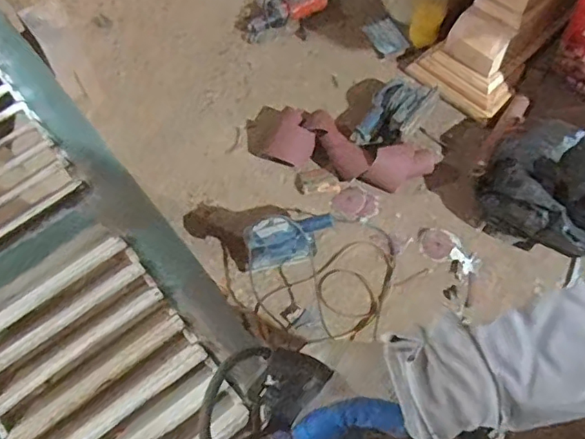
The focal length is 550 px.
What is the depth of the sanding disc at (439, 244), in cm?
143.8
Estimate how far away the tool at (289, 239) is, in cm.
136.9
